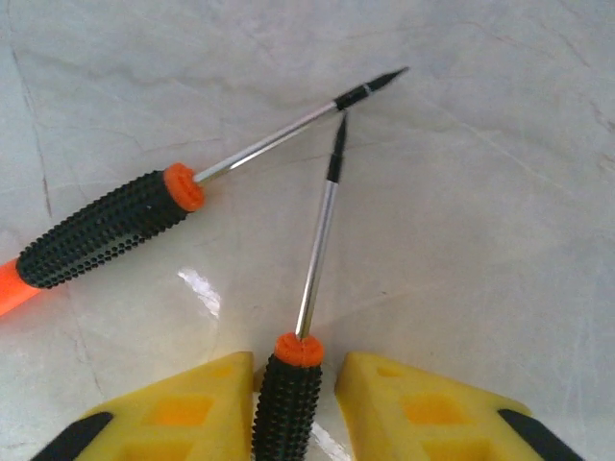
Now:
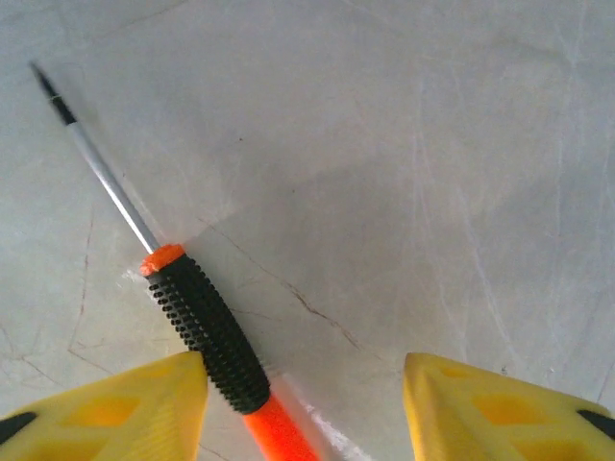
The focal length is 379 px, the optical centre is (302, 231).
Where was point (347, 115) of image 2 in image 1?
[506, 287]
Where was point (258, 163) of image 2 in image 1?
[397, 320]
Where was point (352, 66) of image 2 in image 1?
[521, 237]
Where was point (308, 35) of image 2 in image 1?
[478, 198]
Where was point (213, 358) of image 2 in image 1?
moved
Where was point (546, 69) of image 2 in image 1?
out of view
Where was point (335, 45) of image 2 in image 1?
[506, 213]
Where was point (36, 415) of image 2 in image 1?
on the gripper
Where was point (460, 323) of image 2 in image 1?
out of view
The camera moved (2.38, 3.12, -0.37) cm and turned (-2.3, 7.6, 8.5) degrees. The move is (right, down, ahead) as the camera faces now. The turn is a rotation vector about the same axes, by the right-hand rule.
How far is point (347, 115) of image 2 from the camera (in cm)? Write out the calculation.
In image 1: (506, 287)
Lens distortion: small
Corrected for the turn = (506, 287) rotated by (2.3, -7.6, -8.5) degrees = (449, 244)
Disparity in y = 244 - 115 = 129 px
Pixels from centre = 244 - 231 = 13 px
Depth = (focal length * move down - pixels from centre * move ahead) / disparity = (379 * 3.12 - 13 * (-0.37)) / 129 = (1182.48 - (-4.81)) / 129 = 1187.29 / 129 = 9.2 cm
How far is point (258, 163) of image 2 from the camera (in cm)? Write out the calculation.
In image 1: (397, 320)
Lens distortion: small
Corrected for the turn = (397, 320) rotated by (2.3, -7.6, -8.5) degrees = (355, 291)
Disparity in y = 291 - 163 = 128 px
Pixels from centre = 291 - 231 = 60 px
Depth = (focal length * move down - pixels from centre * move ahead) / disparity = (379 * 3.12 - 60 * (-0.37)) / 128 = (1182.48 - (-22.2)) / 128 = 1204.68 / 128 = 9.4 cm
